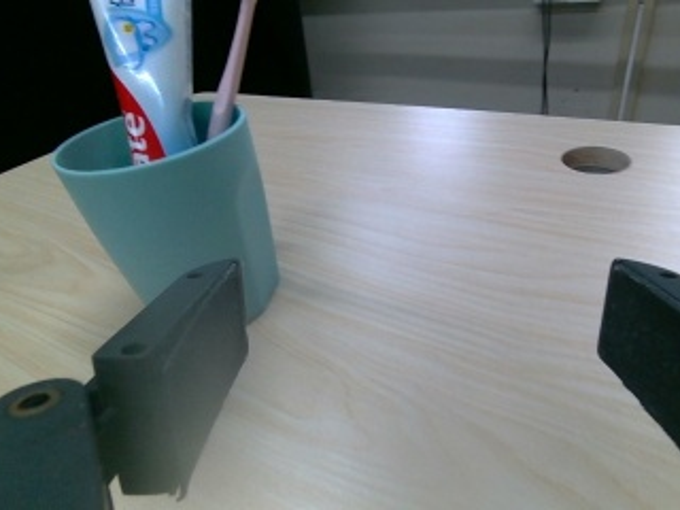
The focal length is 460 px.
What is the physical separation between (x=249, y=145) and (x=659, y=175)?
27.9cm

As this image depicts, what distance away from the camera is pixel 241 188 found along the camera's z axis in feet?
0.733

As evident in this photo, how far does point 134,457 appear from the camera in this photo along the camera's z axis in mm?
72

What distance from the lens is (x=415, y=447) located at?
17.7cm

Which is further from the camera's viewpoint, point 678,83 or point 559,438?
point 678,83

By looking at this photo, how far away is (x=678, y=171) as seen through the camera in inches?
11.94

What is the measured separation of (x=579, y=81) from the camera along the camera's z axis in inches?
47.94

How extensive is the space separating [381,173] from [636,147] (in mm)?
202

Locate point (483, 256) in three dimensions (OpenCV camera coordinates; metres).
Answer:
(0.085, 0.001, 0.266)

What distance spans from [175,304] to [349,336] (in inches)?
6.16

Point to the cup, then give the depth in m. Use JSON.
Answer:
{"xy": [177, 213], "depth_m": 0.211}

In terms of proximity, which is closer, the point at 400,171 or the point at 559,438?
the point at 559,438

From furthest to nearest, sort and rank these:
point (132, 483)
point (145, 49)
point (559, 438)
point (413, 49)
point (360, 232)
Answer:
1. point (413, 49)
2. point (360, 232)
3. point (145, 49)
4. point (559, 438)
5. point (132, 483)

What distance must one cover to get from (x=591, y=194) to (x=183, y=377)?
11.97 inches

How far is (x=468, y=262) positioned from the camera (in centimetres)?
26.3

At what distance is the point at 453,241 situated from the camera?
28.2 cm

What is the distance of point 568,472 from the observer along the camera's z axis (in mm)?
157

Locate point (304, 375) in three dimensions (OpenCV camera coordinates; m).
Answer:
(-0.016, 0.056, 0.217)
